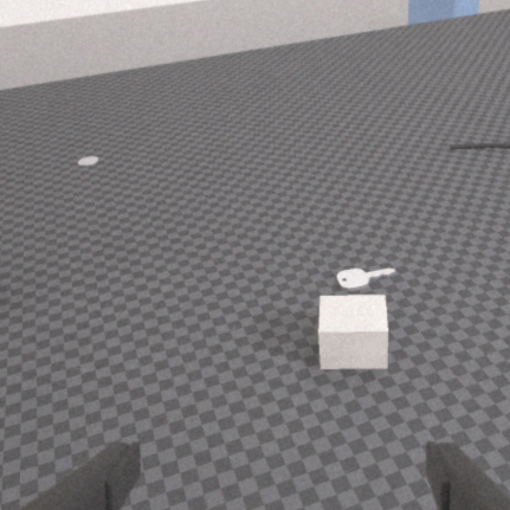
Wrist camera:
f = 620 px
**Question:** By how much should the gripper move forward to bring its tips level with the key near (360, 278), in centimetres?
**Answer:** 31.4 cm

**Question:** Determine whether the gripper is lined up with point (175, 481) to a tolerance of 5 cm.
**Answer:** No

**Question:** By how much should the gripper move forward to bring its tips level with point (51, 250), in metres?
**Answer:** 0.373 m

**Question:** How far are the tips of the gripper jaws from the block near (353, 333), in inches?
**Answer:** 8.8 in

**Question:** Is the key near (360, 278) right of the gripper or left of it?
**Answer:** Right

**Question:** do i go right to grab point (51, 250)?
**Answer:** No

